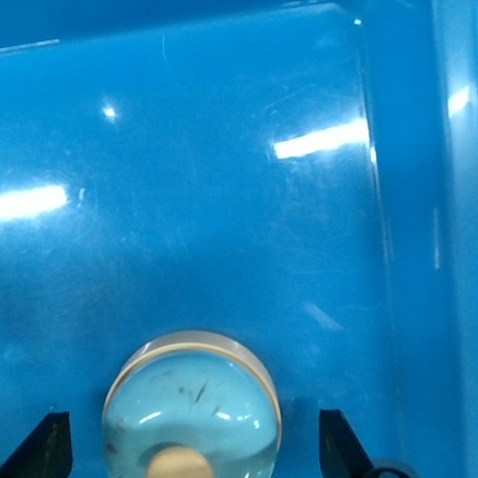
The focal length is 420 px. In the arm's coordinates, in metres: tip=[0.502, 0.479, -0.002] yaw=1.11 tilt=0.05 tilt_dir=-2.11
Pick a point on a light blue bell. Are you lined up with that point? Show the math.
Light blue bell: pixel (198, 395)
Going straight down, the gripper lands at: (194, 418)
Error right in the image ≈ 0.005 m
Error up in the image ≈ 0.024 m
Image right, in the arm's axes = (cos(yaw), sin(yaw)) = (cos(1.11), sin(1.11)) = (0.445, 0.896)
Image up, in the arm's axes = (-sin(yaw), cos(yaw)) = (-0.896, 0.445)
Move = error right · image right + error up · image up = 0.005 · (0.445, 0.896) + 0.024 · (-0.896, 0.445) = (-0.019, 0.015) m
Target = tip + move = (0.502, 0.479) + (-0.019, 0.015) = (0.483, 0.494) m
Length of the move = √((-0.019)² + 0.015²) = 0.024 m
Lined up (within 0.02 m)? 0.024 ≥ 0.02, so no
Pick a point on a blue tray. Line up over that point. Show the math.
Blue tray: pixel (466, 219)
Going straight down, the gripper lands at: (194, 418)
Error right in the image ≈ 0.083 m
Error up in the image ≈ 0.076 m
Image right, in the arm's axes = (cos(yaw), sin(yaw)) = (cos(1.11), sin(1.11)) = (0.445, 0.896)
Image up, in the arm's axes = (-sin(yaw), cos(yaw)) = (-0.896, 0.445)
Move = error right · image right + error up · image up = 0.083 · (0.445, 0.896) + 0.076 · (-0.896, 0.445) = (-0.031, 0.108) m
Target = tip + move = (0.502, 0.479) + (-0.031, 0.108) = (0.471, 0.587) m
Length of the move = √((-0.031)² + 0.108²) = 0.112 m
Lined up before the move (within 0.02 m)? 0.112 ≥ 0.02, so no
